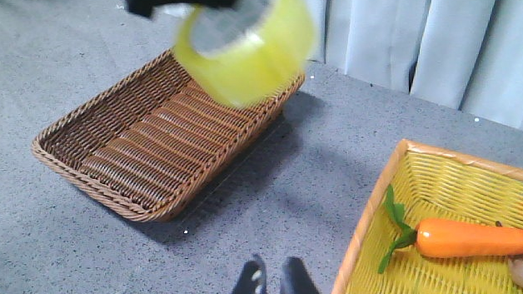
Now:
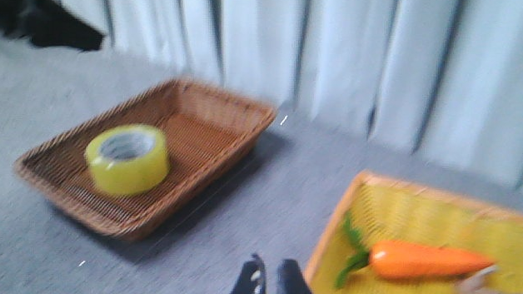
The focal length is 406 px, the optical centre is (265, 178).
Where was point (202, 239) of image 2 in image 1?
[233, 214]
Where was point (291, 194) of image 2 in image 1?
[324, 162]
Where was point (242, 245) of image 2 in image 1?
[273, 221]
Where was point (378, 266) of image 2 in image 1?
[424, 246]
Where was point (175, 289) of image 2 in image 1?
[207, 269]
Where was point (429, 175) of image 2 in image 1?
[476, 136]
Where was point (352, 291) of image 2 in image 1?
[395, 271]
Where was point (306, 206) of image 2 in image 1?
[341, 175]
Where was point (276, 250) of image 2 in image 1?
[310, 225]
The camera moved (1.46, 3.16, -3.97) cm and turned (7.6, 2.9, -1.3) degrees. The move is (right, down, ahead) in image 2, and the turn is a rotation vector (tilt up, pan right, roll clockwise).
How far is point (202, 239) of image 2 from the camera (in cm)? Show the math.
In image 1: (233, 214)
Lens distortion: small
With the camera's turn undone = (233, 214) rotated by (-7.6, -2.9, 1.3) degrees = (210, 269)
Disparity in y = 269 − 239 = 30 px
Pixels from centre = 269 − 178 = 91 px
Depth = (focal length × move down − pixels from centre × move ahead) ÷ disparity = (406 × 3.16 − 91 × (-3.97)) ÷ 30 = (1282.96 − (-361.27)) ÷ 30 = 1644.23 ÷ 30 = 54.8 cm
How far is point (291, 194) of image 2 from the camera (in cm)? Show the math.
In image 1: (324, 162)
Lens distortion: small
With the camera's turn undone = (324, 162) rotated by (-7.6, -2.9, 1.3) degrees = (303, 217)
Disparity in y = 217 − 194 = 23 px
Pixels from centre = 217 − 178 = 39 px
Depth = (focal length × move down − pixels from centre × move ahead) ÷ disparity = (406 × 3.16 − 39 × (-3.97)) ÷ 23 = (1282.96 − (-154.83)) ÷ 23 = 1437.79 ÷ 23 = 62.5 cm
